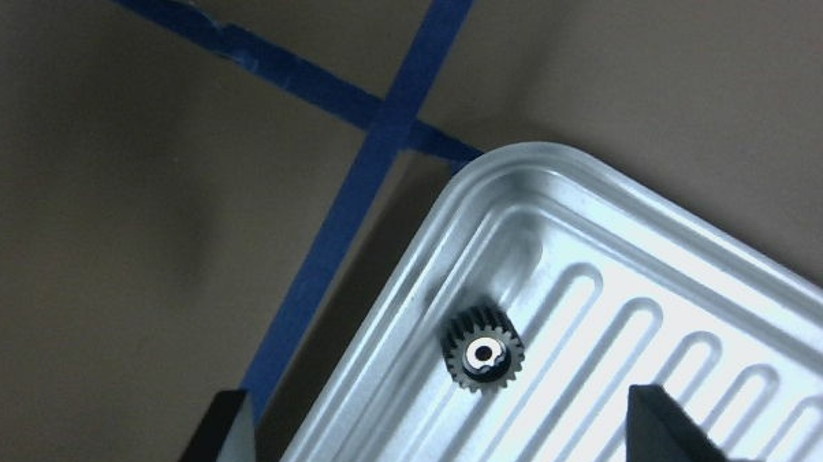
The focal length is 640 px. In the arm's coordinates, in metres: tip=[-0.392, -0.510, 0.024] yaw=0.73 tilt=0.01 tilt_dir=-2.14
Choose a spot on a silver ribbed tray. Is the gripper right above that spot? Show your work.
Silver ribbed tray: pixel (621, 290)
Spot straight below the gripper: (430, 364)
Error right in the image ≈ 0.054 m
Error up in the image ≈ 0.021 m
Image right, in the arm's axes = (cos(yaw), sin(yaw)) = (cos(0.73), sin(0.73)) = (0.745, 0.667)
Image up, in the arm's axes = (-sin(yaw), cos(yaw)) = (-0.667, 0.745)
Move = error right × image right + error up × image up = 0.054 × (0.745, 0.667) + 0.021 × (-0.667, 0.745) = (0.026, 0.052) m
Target = tip + move = (-0.392, -0.510) + (0.026, 0.052) = (-0.366, -0.458) m
Distance to move = √(0.026² + 0.052²) = 0.058 m
Lined up (within 0.02 m)? 0.058 ≥ 0.02, so no
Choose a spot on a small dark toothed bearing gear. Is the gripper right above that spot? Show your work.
Small dark toothed bearing gear: pixel (484, 353)
Spot straight below the gripper: (430, 364)
Error right in the image ≈ 0.014 m
Error up in the image ≈ 0.006 m
Image right, in the arm's axes = (cos(yaw), sin(yaw)) = (cos(0.73), sin(0.73)) = (0.745, 0.667)
Image up, in the arm's axes = (-sin(yaw), cos(yaw)) = (-0.667, 0.745)
Move = error right × image right + error up × image up = 0.014 × (0.745, 0.667) + 0.006 × (-0.667, 0.745) = (0.006, 0.014) m
Target = tip + move = (-0.392, -0.510) + (0.006, 0.014) = (-0.386, -0.496) m
Distance to move = √(0.006² + 0.014²) = 0.015 m
Lined up (within 0.02 m)? 0.015 < 0.02, so yes
